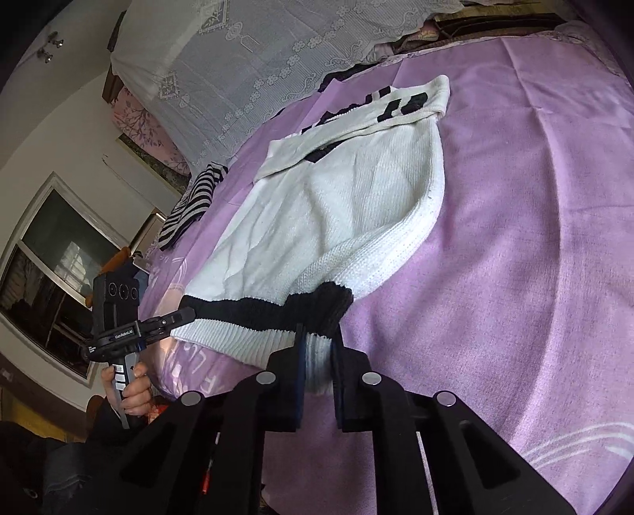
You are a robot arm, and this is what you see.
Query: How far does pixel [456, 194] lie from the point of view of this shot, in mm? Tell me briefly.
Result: The camera is 153 millimetres from pixel [456, 194].
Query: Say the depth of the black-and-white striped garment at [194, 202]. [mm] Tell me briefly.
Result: 575 millimetres from the camera.
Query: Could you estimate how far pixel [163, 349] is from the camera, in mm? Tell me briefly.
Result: Somewhere near 285 millimetres.
